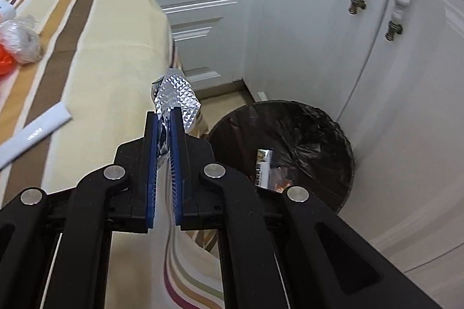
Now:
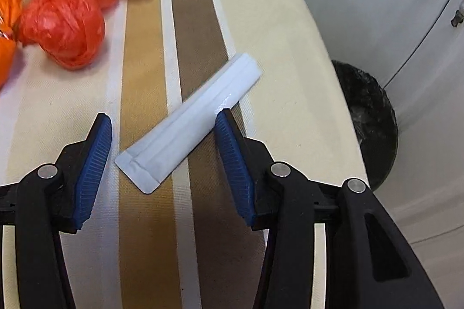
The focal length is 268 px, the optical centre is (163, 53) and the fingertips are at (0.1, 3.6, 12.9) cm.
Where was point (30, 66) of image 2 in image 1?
out of view
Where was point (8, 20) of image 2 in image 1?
out of view
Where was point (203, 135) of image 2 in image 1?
[20, 152]
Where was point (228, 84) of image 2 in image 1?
[44, 123]
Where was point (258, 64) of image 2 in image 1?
[69, 110]
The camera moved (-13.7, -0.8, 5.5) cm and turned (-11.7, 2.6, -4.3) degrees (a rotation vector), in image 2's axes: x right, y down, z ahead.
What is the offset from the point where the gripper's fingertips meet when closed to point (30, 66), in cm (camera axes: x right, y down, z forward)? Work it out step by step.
Same point in image 1: out of view, so can't triangulate
Estimated depth: about 15.1 cm
Right of the camera: about -8.2 cm
Down from the camera: about 0.8 cm
Offset = (right, down, depth) - fingertips = (-8.2, 0.8, 15.1) - (0.1, 3.6, 12.9) = (-8.3, -2.8, 2.2) cm
Is that point where the fingertips would close? no
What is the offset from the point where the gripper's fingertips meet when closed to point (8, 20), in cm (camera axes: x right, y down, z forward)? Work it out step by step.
Same point in image 1: out of view, so can't triangulate
Estimated depth: about 14.6 cm
Right of the camera: about -9.6 cm
Down from the camera: about -2.0 cm
Offset = (right, down, depth) - fingertips = (-9.6, -2.0, 14.6) - (0.1, 3.6, 12.9) = (-9.7, -5.6, 1.7) cm
Is that point where the fingertips would close? no
